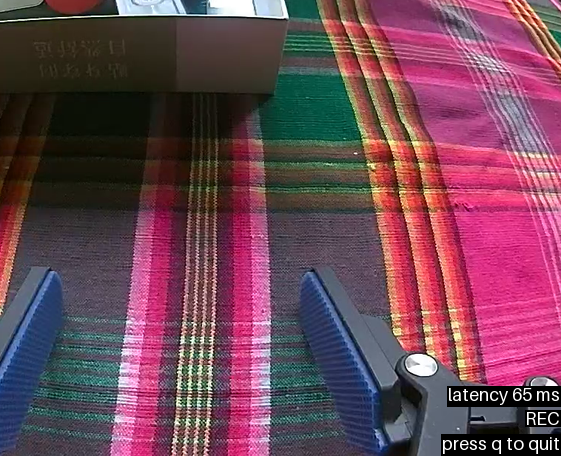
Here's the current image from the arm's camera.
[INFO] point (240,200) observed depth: 14 centimetres
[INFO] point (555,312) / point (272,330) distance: 10 centimetres
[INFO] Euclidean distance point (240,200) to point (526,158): 13 centimetres
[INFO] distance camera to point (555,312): 14 centimetres
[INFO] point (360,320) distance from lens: 10 centimetres
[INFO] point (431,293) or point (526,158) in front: point (431,293)
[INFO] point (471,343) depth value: 13 centimetres
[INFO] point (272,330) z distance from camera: 12 centimetres
